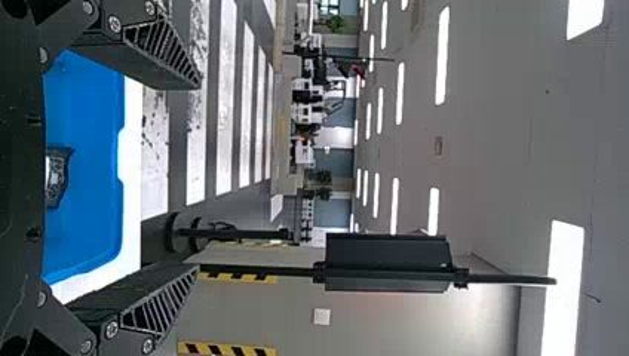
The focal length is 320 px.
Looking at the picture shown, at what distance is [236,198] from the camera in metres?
4.236

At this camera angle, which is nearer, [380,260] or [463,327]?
[380,260]

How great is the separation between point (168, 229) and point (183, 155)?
0.602 m

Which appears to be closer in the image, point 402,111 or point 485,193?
point 485,193

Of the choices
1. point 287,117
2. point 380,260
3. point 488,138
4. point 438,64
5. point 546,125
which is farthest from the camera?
point 287,117

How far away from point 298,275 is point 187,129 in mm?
1610

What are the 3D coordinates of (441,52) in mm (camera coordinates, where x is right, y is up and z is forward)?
(1741, 1714, 4399)

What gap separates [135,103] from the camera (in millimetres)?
651

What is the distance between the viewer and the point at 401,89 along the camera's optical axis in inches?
262.38

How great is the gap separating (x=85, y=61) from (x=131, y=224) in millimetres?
326

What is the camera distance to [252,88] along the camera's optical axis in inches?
192.40

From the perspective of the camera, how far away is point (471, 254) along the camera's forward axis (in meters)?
3.299

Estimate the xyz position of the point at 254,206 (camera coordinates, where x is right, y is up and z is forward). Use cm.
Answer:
(-101.2, -50.5, 538.4)

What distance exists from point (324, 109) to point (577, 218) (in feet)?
30.659

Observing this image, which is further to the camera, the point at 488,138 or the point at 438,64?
the point at 438,64

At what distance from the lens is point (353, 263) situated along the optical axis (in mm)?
1786

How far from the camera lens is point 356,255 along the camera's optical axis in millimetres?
1807

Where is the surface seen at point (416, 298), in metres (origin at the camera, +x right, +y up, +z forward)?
(0.794, -0.960, 2.511)

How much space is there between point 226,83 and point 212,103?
0.496 metres

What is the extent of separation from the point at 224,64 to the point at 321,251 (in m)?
2.256

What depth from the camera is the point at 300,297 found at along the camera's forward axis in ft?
8.311

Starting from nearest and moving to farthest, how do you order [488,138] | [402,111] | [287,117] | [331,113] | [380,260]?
[380,260]
[488,138]
[402,111]
[287,117]
[331,113]

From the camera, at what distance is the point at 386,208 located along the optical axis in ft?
24.515
